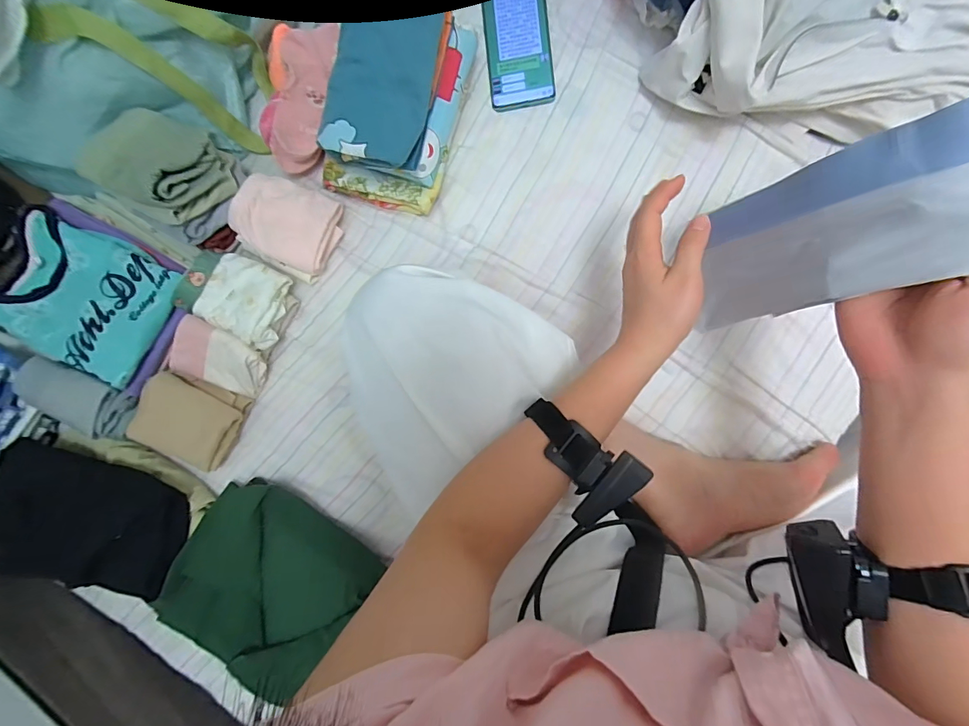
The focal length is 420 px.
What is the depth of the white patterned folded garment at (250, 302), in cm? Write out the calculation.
Opposite edges: (203, 286), (283, 329)
Real size ≈ 10.6 cm
Size in the image = sqrt((283 - 203)^2 + (329 - 286)^2) = 91 px
Depth = focal length * real size / size in the image = 420 * 10.6 / 91 = 48.9 cm
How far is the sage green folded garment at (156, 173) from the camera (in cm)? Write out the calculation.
Opposite edges: (101, 130), (228, 200)
Real size ≈ 15.2 cm
Size in the image = sqrt((228 - 101)^2 + (200 - 130)^2) = 145 px
Depth = focal length * real size / size in the image = 420 * 15.2 / 145 = 44.0 cm
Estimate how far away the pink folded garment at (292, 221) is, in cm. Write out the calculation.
Opposite edges: (235, 193), (335, 248)
Real size ≈ 13.0 cm
Size in the image = sqrt((335 - 235)^2 + (248 - 193)^2) = 114 px
Depth = focal length * real size / size in the image = 420 * 13.0 / 114 = 47.9 cm
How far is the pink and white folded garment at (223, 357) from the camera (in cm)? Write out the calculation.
Opposite edges: (173, 339), (266, 380)
Real size ≈ 11.8 cm
Size in the image = sqrt((266 - 173)^2 + (380 - 339)^2) = 102 px
Depth = focal length * real size / size in the image = 420 * 11.8 / 102 = 48.6 cm
